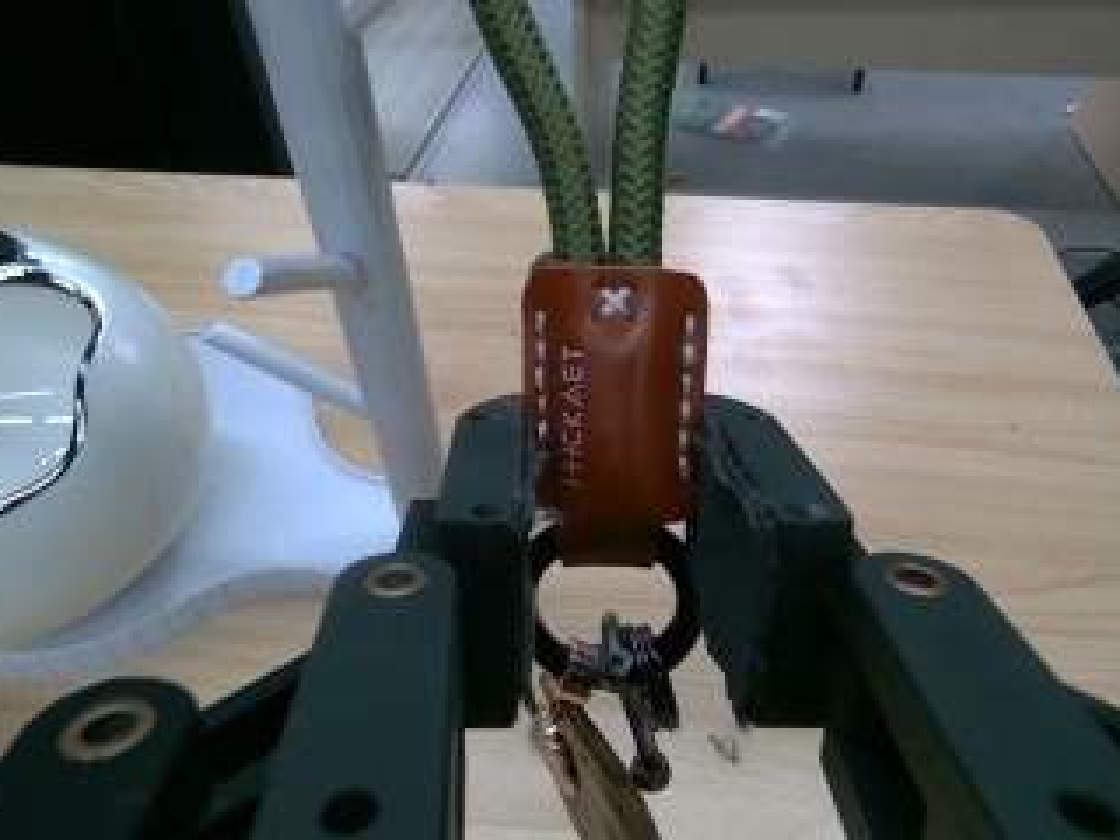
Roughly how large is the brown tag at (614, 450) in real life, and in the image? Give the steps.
Physical size ≈ 3.7 cm
Edges: (614, 267), (614, 565)
Size in the image = 565 − 267 = 298 px
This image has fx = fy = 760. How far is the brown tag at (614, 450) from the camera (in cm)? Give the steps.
Distance from the camera = focal length × physical size / size in the image = 760 × 3.7 / 298 = 9.4 cm
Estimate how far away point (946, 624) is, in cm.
6.4
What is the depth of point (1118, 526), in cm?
28.0
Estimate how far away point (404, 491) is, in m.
0.24
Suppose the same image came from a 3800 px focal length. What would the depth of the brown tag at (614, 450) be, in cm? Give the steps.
Distance from the camera = focal length × physical size / size in the image = 3800 × 3.7 / 298 = 47.2 cm
